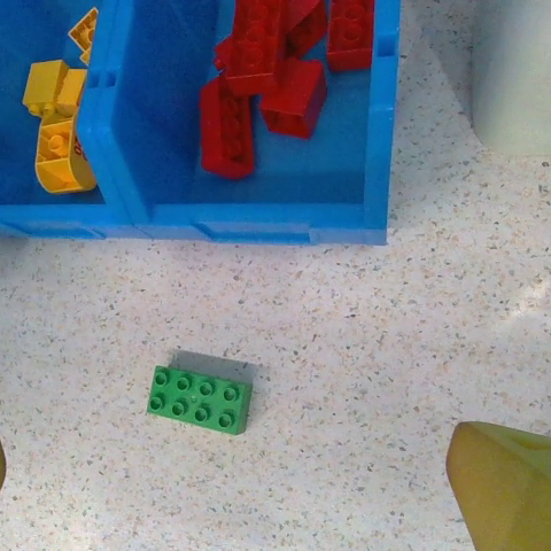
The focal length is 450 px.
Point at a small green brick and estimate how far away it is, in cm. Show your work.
Pixel: (209, 402)
Edges: (150, 390), (247, 410)
Apparent span = √((247 − 150)² + (410 − 390)²) = 99 px
Actual span ≈ 6.6 cm
Depth = focal length × actual span / apparent span = 450 × 6.6 / 99 = 30.0 cm
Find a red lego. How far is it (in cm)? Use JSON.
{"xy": [290, 109], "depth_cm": 29.0}
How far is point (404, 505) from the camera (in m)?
0.253
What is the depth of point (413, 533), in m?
0.248
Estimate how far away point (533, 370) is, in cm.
24.6
